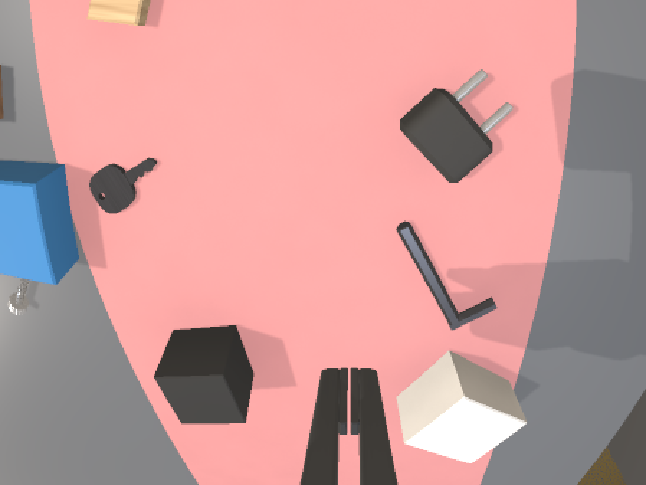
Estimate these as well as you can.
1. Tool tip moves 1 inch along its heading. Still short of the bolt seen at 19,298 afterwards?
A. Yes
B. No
A
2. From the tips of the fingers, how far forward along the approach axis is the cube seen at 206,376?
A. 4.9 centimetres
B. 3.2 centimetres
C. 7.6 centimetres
A
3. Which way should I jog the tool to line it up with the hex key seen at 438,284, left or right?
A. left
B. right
B
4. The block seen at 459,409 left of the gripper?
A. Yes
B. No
B
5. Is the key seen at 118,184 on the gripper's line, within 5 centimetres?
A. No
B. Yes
A
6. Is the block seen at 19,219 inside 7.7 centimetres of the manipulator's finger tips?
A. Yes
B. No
B
